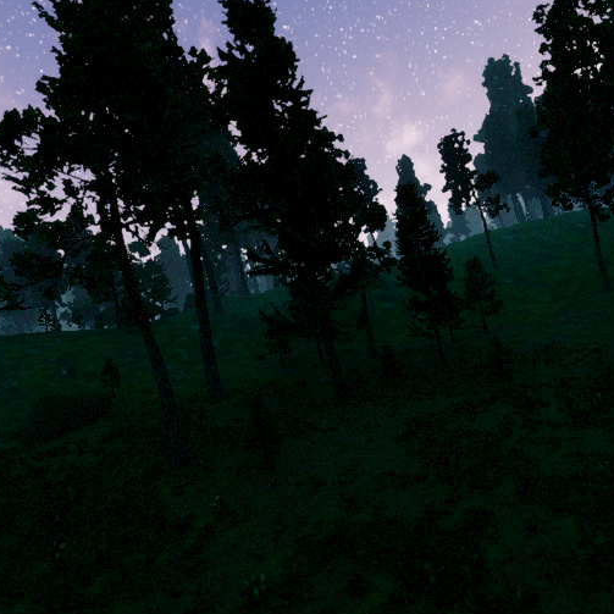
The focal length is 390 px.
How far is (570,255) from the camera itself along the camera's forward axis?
2409 inches

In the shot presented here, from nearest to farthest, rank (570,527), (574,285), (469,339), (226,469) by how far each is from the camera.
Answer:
1. (570,527)
2. (226,469)
3. (469,339)
4. (574,285)

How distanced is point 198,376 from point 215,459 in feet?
73.7

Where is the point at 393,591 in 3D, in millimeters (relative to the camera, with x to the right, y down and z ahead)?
(2475, 7996, 11206)

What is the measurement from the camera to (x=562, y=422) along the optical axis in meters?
18.7

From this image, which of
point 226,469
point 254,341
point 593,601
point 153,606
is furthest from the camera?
point 254,341

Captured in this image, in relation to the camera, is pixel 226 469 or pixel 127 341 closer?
pixel 226 469

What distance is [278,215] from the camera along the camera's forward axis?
2768 centimetres

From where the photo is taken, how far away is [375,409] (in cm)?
2782

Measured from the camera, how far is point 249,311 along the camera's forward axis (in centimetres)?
7302

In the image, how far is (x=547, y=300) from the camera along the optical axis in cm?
4881

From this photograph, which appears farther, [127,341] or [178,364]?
[127,341]

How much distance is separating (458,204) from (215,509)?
59269mm

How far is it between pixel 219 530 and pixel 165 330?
50088 millimetres

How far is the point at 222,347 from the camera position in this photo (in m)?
56.7

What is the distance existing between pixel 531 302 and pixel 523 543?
46.0 meters

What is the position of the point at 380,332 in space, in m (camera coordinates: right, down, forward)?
(10.11, 3.44, 52.94)

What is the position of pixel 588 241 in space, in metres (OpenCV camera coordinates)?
(48.45, -11.33, 63.08)

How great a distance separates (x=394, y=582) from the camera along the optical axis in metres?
11.4

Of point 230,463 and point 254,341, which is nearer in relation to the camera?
point 230,463

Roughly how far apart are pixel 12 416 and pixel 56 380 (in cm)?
714

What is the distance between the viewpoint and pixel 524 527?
12.4m

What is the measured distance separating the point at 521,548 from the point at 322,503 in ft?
25.6
